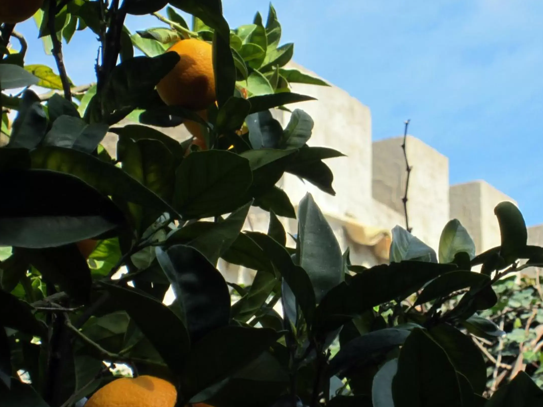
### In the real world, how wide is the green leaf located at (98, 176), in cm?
5.0 cm

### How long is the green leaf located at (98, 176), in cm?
10.3 cm

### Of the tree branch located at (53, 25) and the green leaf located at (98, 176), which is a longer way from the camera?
The tree branch

